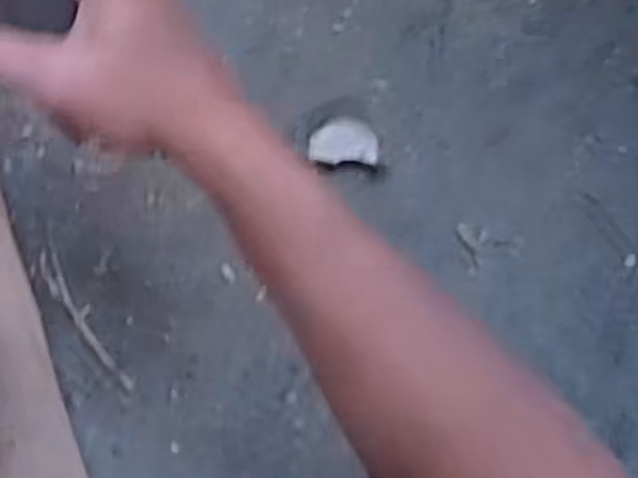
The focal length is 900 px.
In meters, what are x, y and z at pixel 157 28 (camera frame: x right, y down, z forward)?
(-0.070, -0.092, 0.386)

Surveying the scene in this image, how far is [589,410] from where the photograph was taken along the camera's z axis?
798mm

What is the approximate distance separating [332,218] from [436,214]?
36.0 cm

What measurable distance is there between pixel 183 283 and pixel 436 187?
0.21 m

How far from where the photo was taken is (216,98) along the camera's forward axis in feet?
1.29

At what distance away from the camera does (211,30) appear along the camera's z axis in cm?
69.0

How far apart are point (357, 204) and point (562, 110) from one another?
184 mm

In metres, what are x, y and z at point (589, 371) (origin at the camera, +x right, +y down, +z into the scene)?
(0.194, 0.096, 0.790)

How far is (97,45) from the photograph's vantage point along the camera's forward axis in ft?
1.23

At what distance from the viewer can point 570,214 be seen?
0.78 metres

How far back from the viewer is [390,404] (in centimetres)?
42.1

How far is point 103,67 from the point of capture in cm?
37.5

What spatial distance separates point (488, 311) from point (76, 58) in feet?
1.52

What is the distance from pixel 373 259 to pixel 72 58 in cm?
15.3

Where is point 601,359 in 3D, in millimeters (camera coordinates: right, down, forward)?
(204, 86, 794)

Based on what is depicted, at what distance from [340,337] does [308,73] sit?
345mm

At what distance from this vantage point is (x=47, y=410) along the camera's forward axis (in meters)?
0.61

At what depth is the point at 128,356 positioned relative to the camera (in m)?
0.68
